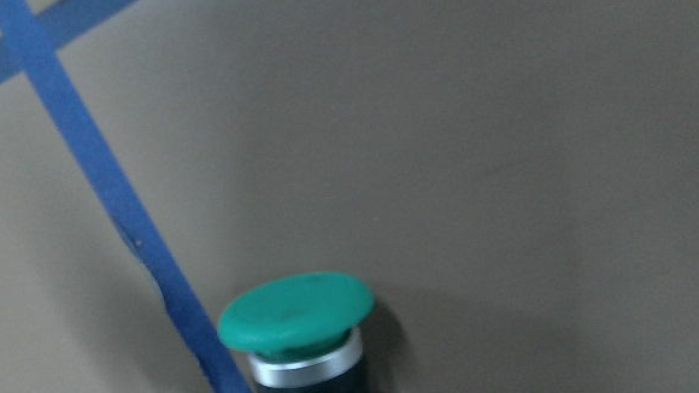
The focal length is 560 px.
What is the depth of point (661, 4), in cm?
13.6
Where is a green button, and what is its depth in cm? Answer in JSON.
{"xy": [293, 318], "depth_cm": 12.7}
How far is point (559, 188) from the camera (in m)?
0.147
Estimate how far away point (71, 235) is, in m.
0.157
